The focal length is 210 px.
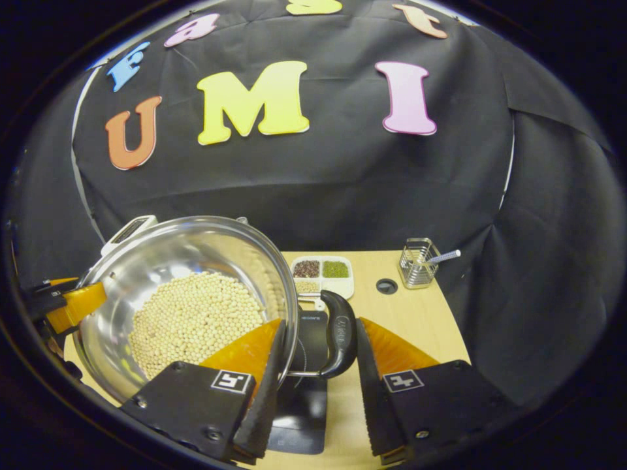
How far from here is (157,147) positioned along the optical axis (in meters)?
0.523

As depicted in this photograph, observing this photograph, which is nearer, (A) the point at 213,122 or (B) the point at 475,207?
(A) the point at 213,122

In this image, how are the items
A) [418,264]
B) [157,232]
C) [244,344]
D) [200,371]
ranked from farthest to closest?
[418,264]
[157,232]
[244,344]
[200,371]

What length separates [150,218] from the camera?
0.526 meters

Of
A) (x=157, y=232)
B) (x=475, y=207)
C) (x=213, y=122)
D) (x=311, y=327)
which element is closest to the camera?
(x=157, y=232)

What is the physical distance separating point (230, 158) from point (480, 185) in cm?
85.4

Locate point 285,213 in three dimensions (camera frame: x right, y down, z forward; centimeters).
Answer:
(-9.2, -8.2, 68.8)

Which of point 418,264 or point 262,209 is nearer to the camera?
point 418,264

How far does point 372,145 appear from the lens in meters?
0.548

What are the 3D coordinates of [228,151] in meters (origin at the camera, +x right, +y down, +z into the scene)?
(-0.268, -0.303, 0.578)

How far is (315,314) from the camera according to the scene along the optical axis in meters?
0.359

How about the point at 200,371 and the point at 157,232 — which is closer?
the point at 200,371

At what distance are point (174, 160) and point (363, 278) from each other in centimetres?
73.8

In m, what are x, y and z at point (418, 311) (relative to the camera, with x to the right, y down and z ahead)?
(0.230, 0.190, 0.391)

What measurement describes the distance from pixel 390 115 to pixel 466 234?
570 mm

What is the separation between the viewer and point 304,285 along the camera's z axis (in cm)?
48.5

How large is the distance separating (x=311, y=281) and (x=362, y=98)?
59.8 cm

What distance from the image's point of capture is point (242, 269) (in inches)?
8.73

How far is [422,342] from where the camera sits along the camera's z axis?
1.052 feet

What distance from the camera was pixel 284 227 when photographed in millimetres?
720

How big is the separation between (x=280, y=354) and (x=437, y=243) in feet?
2.574

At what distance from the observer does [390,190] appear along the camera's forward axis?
2.035 ft

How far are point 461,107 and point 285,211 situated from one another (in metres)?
0.735
